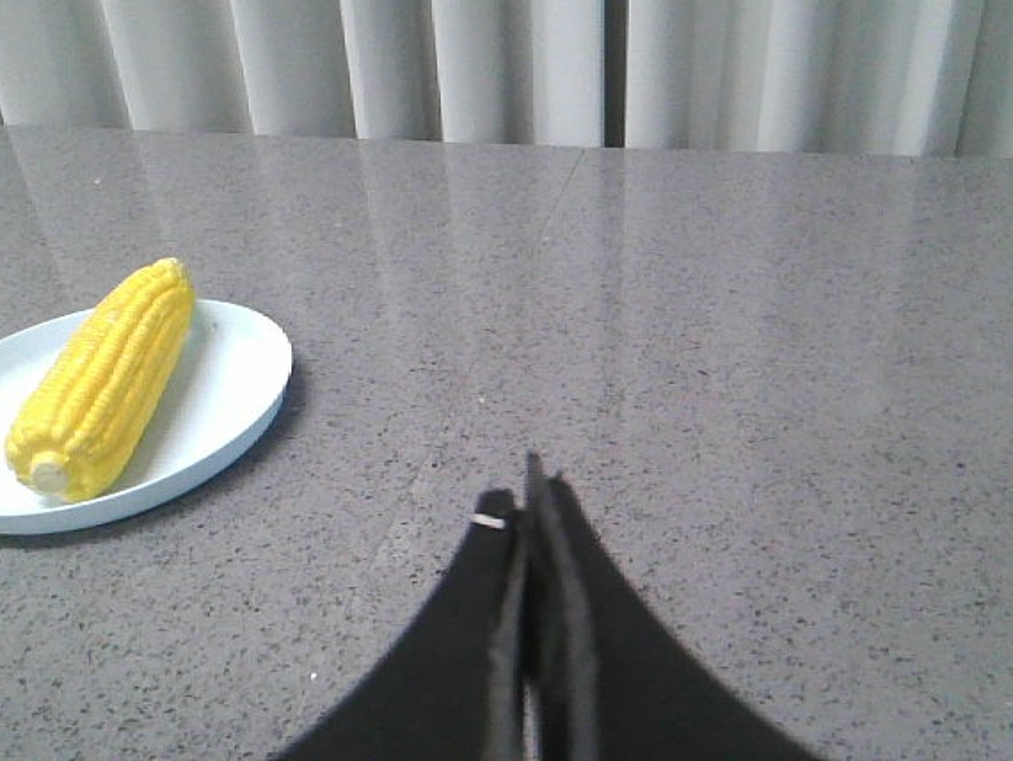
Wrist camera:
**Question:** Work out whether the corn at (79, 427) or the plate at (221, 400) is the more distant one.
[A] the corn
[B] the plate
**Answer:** B

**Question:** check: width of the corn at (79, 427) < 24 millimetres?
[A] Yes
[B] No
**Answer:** B

